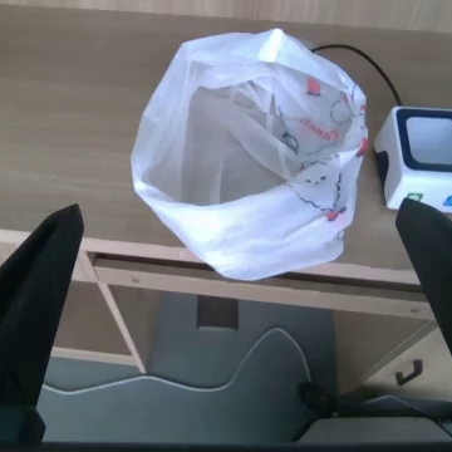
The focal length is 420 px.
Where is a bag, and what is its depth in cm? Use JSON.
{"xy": [251, 146], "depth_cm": 53.8}
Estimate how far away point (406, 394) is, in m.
0.967
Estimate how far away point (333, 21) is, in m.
0.706
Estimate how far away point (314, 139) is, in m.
0.551
